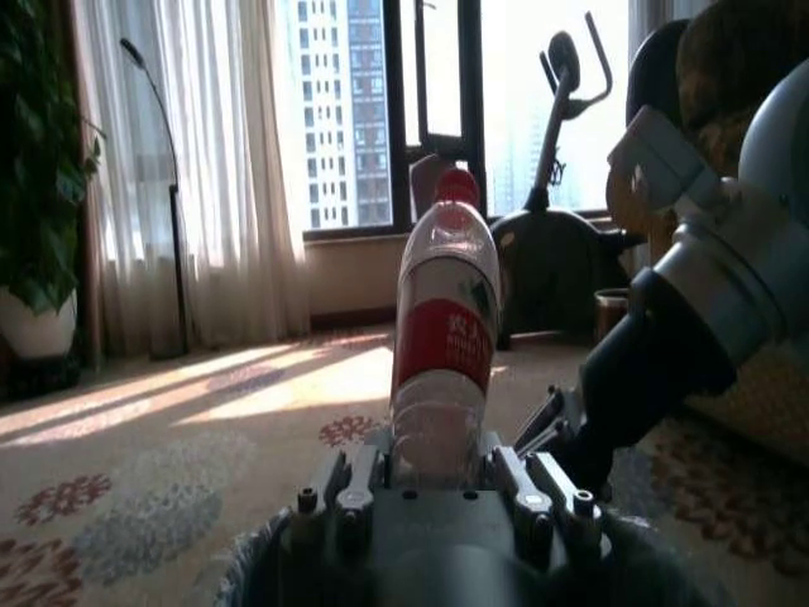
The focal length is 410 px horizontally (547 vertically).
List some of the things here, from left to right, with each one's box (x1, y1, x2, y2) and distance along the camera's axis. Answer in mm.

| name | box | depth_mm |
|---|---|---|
| green potted plant | [0, 0, 100, 359] | 1925 |
| white curtain | [75, 0, 308, 354] | 2609 |
| black floor lamp | [120, 38, 188, 355] | 2524 |
| brown sofa | [608, 0, 809, 465] | 1092 |

